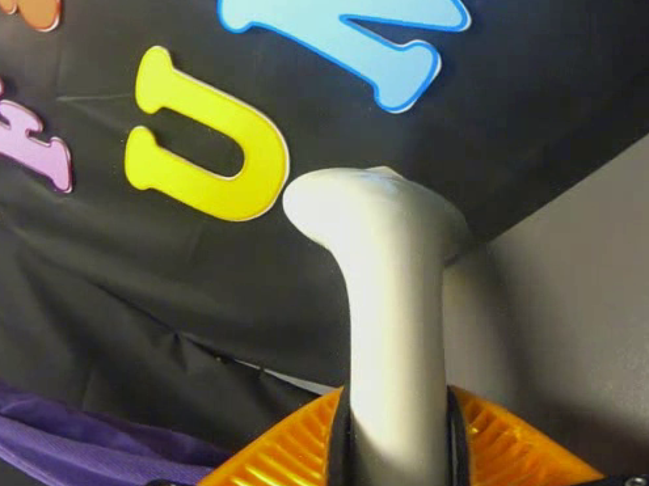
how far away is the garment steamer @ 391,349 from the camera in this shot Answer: That's 12.8 cm.
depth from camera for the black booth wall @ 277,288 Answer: The camera is 84.4 cm from the black booth wall @ 277,288.
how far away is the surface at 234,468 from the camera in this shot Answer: 9.5 cm, roughly.
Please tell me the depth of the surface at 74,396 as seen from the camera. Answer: About 93.4 cm from the camera.
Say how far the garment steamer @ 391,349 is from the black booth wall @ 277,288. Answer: Around 72.8 cm.
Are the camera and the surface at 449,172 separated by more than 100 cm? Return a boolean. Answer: False
